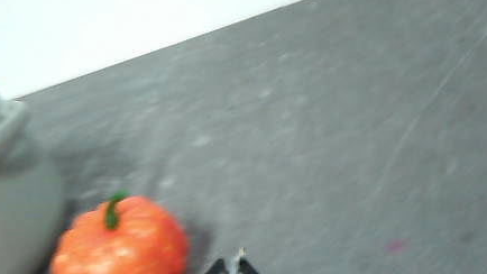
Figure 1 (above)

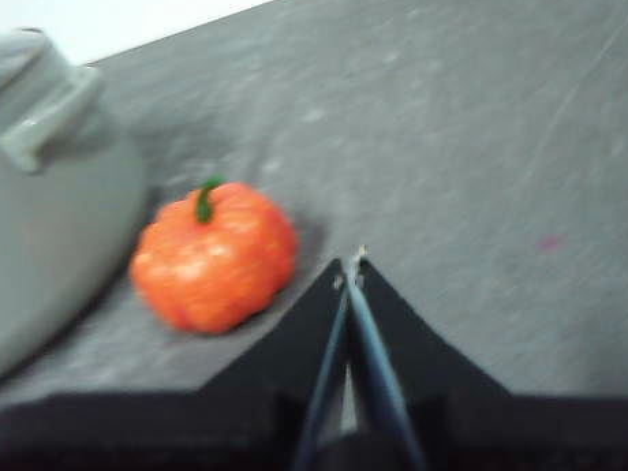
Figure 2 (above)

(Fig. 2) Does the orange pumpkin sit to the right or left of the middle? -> left
